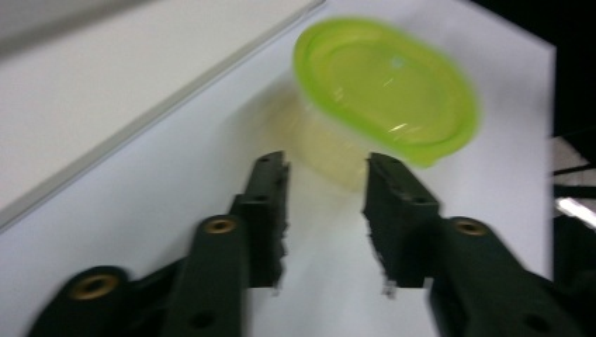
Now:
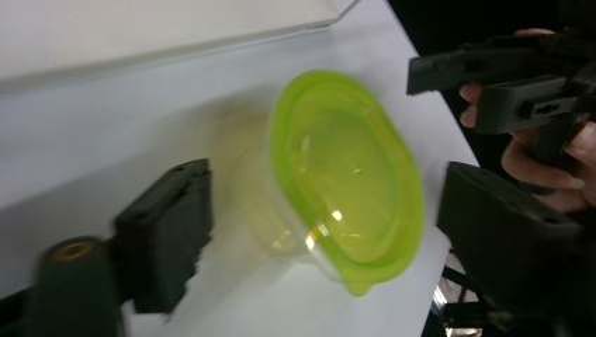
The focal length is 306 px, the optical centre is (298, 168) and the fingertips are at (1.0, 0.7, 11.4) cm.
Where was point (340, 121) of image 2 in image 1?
[354, 53]
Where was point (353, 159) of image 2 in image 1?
[382, 75]
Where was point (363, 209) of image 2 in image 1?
[411, 107]
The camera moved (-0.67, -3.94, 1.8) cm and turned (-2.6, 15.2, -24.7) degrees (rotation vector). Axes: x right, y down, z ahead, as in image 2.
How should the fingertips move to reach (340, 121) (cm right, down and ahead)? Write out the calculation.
In image 1: (354, 53)
Lens distortion: small
Corrected for the turn = (354, 53) rotated by (2.6, -15.2, 24.7) degrees = (320, 58)
Shift in y = 58 - 121 = -63 px
Pixels from centre = 58 - 168 = -110 px
Depth = (focal length * move down - pixels from centre * move ahead) / shift = (306 * (-3.94) - (-110) * 1.8) / (-63) = (-1205.64 - (-198)) / (-63) = -1007.64 / (-63) = 16.0 cm
Right of the camera = (x - centre x) * depth / focal length = (340 - 298) * 16.0 / 306 = 2.2 cm
Down from the camera = (y - centre y) * depth / focal length = (121 - 168) * 16.0 / 306 = -2.5 cm
Offset = (right, down, depth) - fingertips = (2.2, -2.5, 16.0) - (1.0, 0.7, 11.4) = (1.2, -3.2, 4.6) cm
Between the fingers? no
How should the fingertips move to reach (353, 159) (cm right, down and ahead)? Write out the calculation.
In image 1: (382, 75)
Lens distortion: small
Corrected for the turn = (382, 75) rotated by (2.6, -15.2, 24.7) degrees = (334, 90)
Shift in y = 90 - 159 = -69 px
Pixels from centre = 90 - 168 = -78 px
Depth = (focal length * move down - pixels from centre * move ahead) / shift = (306 * (-3.94) - (-78) * 1.8) / (-69) = (-1205.64 - (-140.4)) / (-69) = -1065.24 / (-69) = 15.4 cm
Right of the camera = (x - centre x) * depth / focal length = (353 - 298) * 15.4 / 306 = 2.8 cm
Down from the camera = (y - centre y) * depth / focal length = (159 - 168) * 15.4 / 306 = -0.5 cm
Offset = (right, down, depth) - fingertips = (2.8, -0.5, 15.4) - (1.0, 0.7, 11.4) = (1.8, -1.2, 4.0) cm
Between the fingers? no
